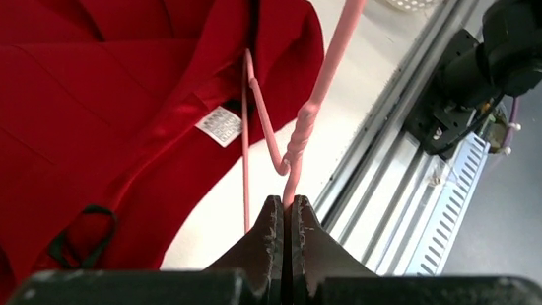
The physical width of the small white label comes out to 3 cm.
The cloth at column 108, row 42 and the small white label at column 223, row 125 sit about 11 cm from each other.
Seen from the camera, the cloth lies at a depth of 31 cm.
